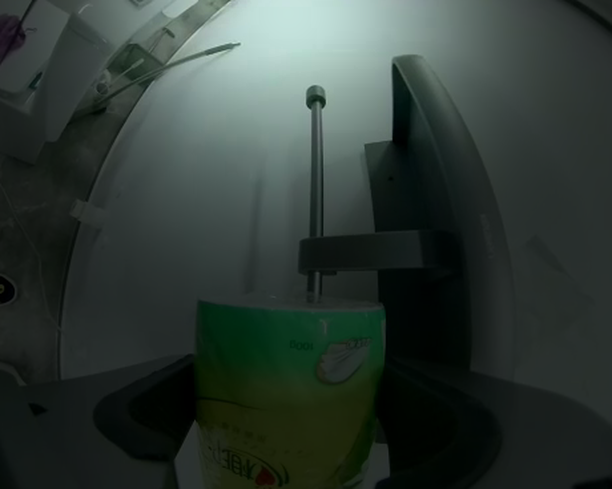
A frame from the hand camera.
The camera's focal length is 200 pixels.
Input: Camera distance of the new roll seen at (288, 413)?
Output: 4.5 centimetres
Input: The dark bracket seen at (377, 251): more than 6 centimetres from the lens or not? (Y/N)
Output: Y
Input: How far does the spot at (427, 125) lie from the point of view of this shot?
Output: 8.7 centimetres
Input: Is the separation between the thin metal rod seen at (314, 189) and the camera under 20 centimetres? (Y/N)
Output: Y
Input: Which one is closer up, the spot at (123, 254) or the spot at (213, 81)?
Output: the spot at (123, 254)
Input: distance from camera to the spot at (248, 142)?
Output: 26.6 centimetres
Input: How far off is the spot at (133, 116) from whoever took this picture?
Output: 61.2 centimetres
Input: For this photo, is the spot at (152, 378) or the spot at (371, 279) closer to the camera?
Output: the spot at (152, 378)
